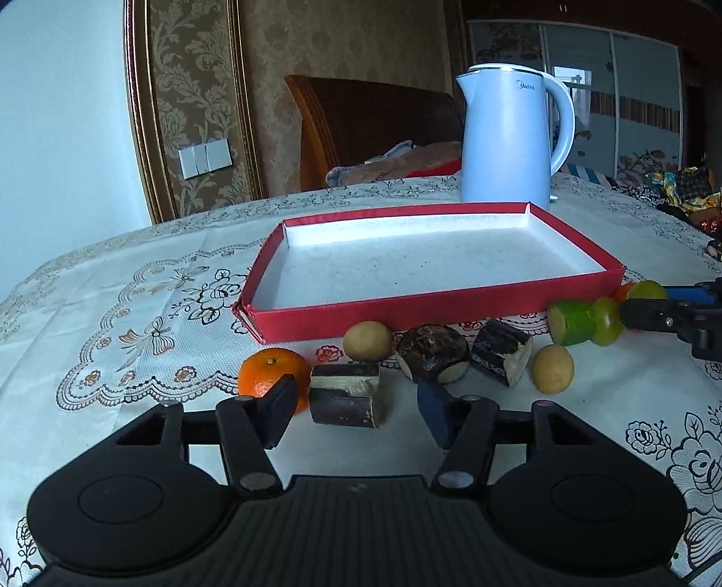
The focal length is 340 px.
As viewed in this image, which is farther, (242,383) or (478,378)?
(478,378)

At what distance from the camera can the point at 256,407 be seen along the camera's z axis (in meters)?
0.105

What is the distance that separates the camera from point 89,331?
0.886 feet

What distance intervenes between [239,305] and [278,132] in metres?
1.123

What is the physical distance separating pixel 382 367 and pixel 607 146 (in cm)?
370.5

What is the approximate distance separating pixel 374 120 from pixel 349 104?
0.185 metres

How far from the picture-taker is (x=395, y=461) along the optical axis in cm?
14.9

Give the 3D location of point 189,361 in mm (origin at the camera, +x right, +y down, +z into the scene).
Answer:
(-124, 46, 226)

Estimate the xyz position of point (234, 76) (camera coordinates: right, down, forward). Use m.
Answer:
(-0.393, -0.714, 0.857)

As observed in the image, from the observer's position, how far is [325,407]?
15.7 cm

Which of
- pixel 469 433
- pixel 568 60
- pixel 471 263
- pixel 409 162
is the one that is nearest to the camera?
pixel 469 433

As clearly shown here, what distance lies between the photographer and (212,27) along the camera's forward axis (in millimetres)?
718

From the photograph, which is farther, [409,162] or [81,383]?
[409,162]

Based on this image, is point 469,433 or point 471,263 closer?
point 469,433

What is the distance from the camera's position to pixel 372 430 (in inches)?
6.63

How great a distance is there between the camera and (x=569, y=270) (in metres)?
0.296

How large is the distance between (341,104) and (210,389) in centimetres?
135.9

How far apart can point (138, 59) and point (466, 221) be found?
912 millimetres

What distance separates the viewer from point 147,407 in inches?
7.31

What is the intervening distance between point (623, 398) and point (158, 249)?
1.905 ft

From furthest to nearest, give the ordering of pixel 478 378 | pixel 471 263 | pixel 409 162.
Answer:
pixel 409 162 > pixel 471 263 > pixel 478 378

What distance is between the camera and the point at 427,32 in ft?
6.181

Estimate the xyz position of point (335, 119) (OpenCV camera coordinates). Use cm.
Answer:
(-8.5, -72.0, 121.1)
